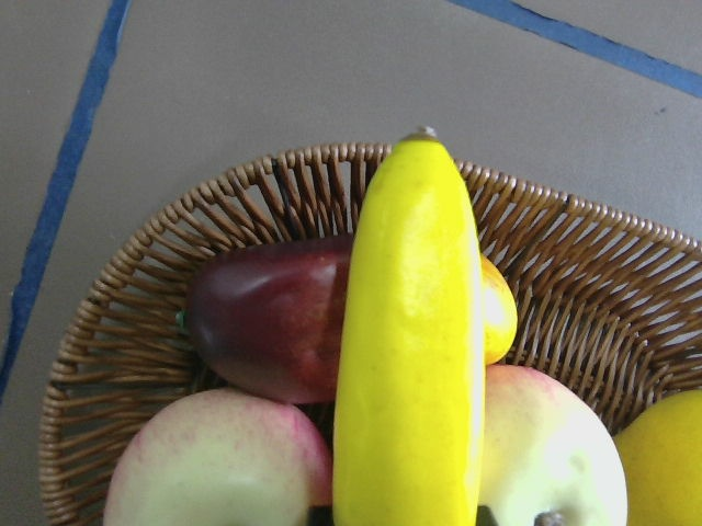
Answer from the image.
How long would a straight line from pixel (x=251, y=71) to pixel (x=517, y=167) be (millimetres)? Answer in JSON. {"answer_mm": 126}
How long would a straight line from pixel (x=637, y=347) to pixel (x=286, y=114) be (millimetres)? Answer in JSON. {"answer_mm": 190}
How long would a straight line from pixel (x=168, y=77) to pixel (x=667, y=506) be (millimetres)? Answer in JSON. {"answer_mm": 258}
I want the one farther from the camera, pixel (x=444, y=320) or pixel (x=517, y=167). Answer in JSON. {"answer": "pixel (x=517, y=167)"}
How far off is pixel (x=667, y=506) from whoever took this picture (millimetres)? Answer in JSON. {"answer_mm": 180}
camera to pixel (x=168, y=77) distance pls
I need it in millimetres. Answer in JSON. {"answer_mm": 220}
